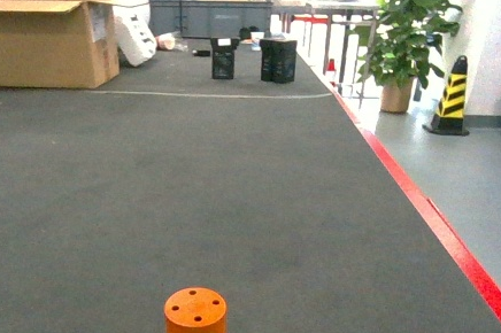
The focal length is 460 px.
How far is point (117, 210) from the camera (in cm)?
65.0
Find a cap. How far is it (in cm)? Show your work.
Position in the image: (195, 306)
Endpoints: (164, 307), (225, 307)
Size in pixels = 225 - 164 = 61 px
Real size: about 4.3 cm
Distance = focal length * real size / size in pixels = 460 * 4.3 / 61 = 32.4 cm
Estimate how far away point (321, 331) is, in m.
0.421
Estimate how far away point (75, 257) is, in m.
0.534
